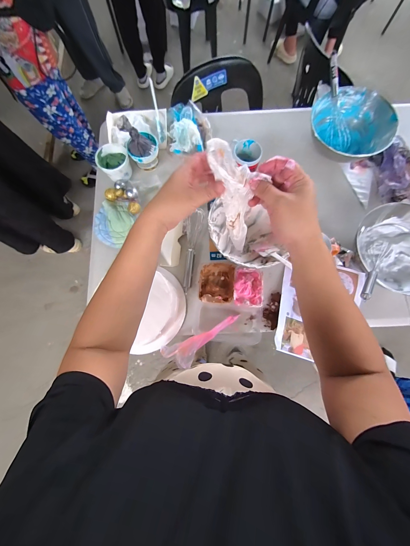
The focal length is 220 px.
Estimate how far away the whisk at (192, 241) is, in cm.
62.2
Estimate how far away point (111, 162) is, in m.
0.633
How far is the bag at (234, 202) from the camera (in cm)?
34.1
